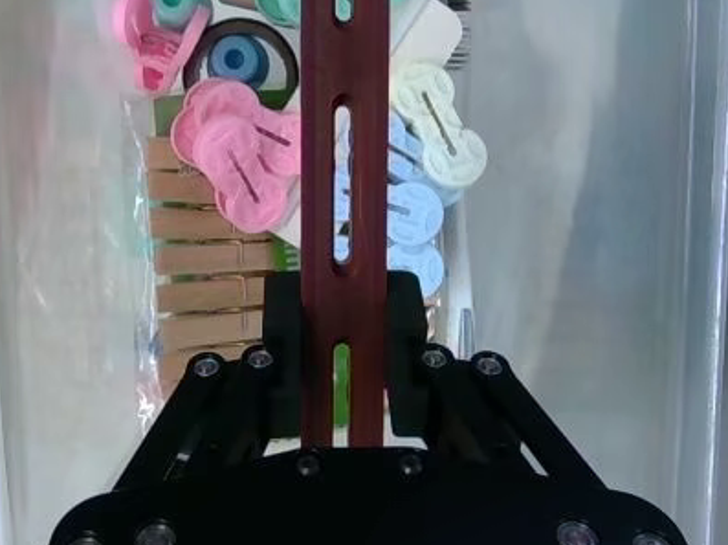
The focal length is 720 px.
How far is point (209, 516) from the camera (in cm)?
11.3
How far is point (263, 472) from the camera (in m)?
0.121
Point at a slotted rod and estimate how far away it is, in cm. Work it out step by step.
Position in the image: (343, 55)
Edges: (301, 112), (387, 112)
Size in the image = 387 - 301 = 86 px
Real size: about 1.9 cm
Distance from the camera = focal length * real size / size in the image = 720 * 1.9 / 86 = 15.9 cm
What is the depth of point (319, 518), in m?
0.113
